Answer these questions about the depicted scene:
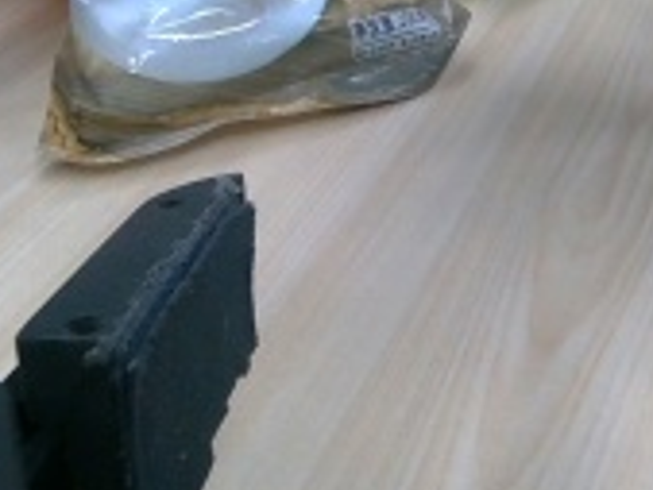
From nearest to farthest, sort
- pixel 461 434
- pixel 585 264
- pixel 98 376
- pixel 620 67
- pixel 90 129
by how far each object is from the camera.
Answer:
pixel 98 376, pixel 461 434, pixel 585 264, pixel 90 129, pixel 620 67

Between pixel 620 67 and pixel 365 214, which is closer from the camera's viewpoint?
pixel 365 214

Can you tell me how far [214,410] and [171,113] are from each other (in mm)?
188

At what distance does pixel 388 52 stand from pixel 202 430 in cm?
21.1

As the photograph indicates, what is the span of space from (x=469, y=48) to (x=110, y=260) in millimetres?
248

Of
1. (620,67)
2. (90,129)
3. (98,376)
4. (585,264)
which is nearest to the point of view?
(98,376)

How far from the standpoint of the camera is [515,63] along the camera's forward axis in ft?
0.99

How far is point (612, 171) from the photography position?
0.26 meters

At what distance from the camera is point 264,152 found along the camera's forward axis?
0.27 meters

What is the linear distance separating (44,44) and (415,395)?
0.647 ft

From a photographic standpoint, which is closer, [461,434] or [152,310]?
[152,310]

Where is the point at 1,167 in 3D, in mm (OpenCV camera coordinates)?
(-96, -24, 269)

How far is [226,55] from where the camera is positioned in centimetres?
26.7

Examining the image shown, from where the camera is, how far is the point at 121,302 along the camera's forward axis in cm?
7.8

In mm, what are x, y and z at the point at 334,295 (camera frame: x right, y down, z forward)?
(3, 13, 229)

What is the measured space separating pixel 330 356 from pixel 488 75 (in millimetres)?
133

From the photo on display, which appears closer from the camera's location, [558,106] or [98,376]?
[98,376]

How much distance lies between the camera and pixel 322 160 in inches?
10.52

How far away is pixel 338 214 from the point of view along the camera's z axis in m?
0.25

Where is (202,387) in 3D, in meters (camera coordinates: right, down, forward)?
(-0.012, 0.014, 0.089)

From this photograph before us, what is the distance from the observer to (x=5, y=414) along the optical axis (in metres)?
0.07

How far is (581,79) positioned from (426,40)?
60 mm

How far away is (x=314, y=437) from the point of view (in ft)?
0.65
